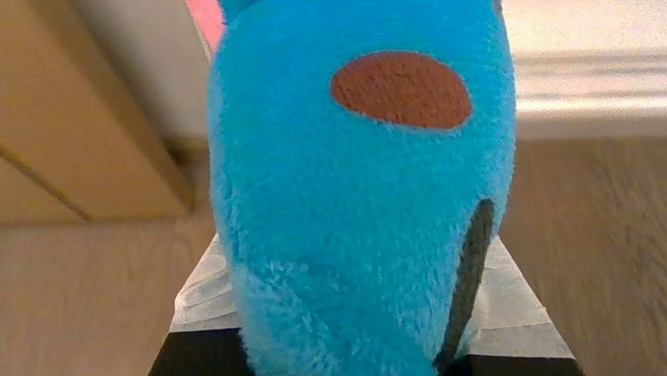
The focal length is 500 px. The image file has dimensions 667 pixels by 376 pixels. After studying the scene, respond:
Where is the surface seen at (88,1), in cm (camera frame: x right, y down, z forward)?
(-24.3, -18.5, 47.2)

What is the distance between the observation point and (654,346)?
2.182 ft

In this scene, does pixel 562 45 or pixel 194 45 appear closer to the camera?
pixel 194 45

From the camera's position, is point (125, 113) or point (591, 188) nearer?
point (125, 113)

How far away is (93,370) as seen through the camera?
64.0 cm

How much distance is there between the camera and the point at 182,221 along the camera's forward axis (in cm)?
72.4

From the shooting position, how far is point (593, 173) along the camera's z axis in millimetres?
766

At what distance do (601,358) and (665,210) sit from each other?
9.63 inches

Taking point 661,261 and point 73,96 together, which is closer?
point 73,96

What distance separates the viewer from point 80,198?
634 mm

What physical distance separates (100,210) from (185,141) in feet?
0.510

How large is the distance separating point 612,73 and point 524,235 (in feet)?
0.906

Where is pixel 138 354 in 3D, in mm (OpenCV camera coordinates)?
(-264, 224, 649)

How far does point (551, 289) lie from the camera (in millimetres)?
694

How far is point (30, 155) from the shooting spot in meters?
0.527

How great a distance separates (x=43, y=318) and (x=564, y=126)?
0.809 metres

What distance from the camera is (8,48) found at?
375mm

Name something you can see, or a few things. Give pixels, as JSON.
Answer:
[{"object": "teal-blue creature", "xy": [345, 157]}]
